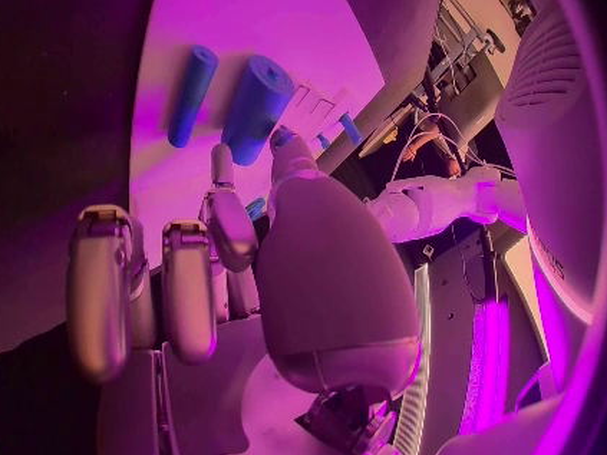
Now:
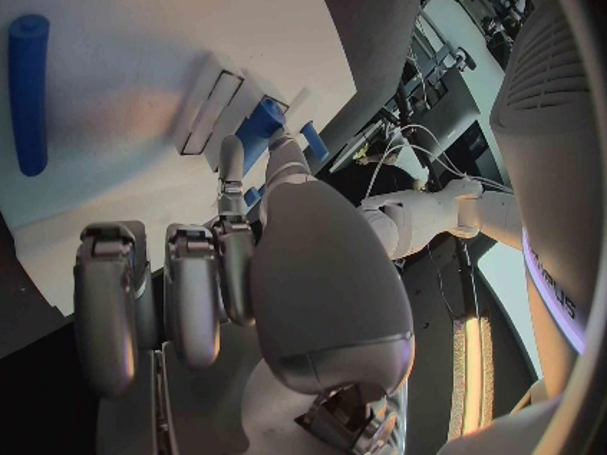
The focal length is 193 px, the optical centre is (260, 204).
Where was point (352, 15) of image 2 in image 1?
[380, 31]
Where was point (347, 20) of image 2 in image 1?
[377, 35]
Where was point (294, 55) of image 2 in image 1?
[338, 66]
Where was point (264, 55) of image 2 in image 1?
[319, 69]
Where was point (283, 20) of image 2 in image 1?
[333, 46]
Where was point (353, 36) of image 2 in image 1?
[381, 45]
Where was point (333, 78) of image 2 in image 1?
[365, 77]
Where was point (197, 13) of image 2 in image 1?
[285, 49]
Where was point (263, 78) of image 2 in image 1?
[317, 84]
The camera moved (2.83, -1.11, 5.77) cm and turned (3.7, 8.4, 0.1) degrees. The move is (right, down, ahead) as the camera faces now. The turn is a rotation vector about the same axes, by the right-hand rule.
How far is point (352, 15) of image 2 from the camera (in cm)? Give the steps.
Match in image 1: (380, 31)
Lens distortion: too large to triangulate
Depth by eye ≈ 12.6 cm
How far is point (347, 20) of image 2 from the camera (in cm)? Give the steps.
Match in image 1: (377, 35)
Lens distortion: too large to triangulate
Depth by eye ≈ 13.0 cm
